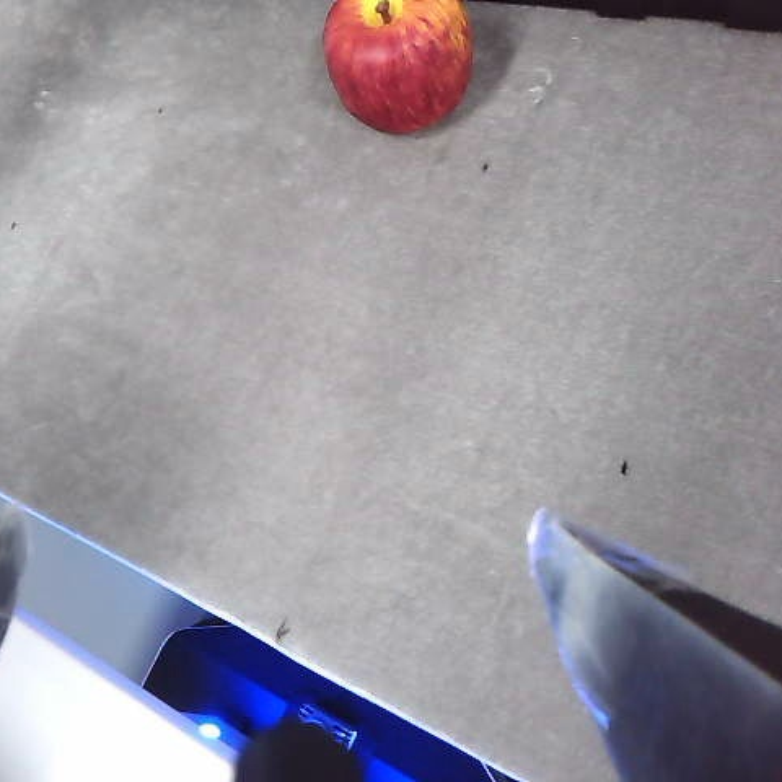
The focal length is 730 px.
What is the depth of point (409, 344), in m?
0.357
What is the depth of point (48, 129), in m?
0.503
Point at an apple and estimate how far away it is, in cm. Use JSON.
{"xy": [396, 52], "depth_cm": 34.1}
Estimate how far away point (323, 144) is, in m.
0.415
